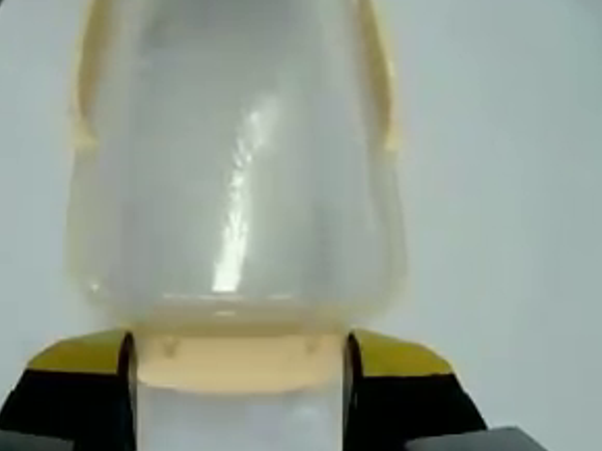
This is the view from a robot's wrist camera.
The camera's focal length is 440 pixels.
point column 563, row 19 further from lens than point column 113, row 175
Format: JSON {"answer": true}
Estimate the real-world distance between point column 223, row 404 and point column 113, row 175. [cm] Format: JSON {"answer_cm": 12.3}
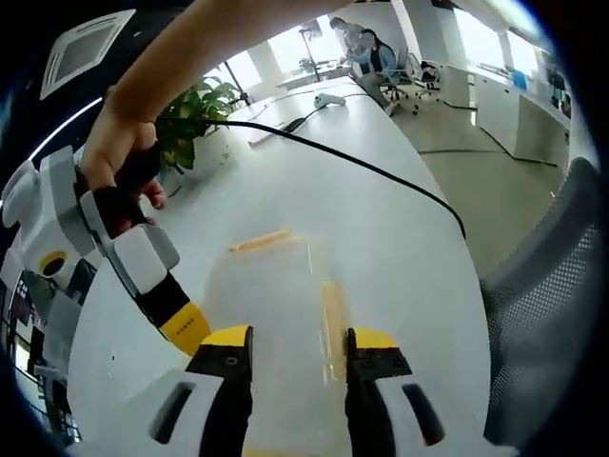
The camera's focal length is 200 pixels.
point column 190, row 329 further from lens than point column 381, row 221
Format: JSON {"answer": false}
Estimate the real-world distance between point column 208, row 157 and point column 172, row 347. [cm] Format: JSON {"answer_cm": 48.1}
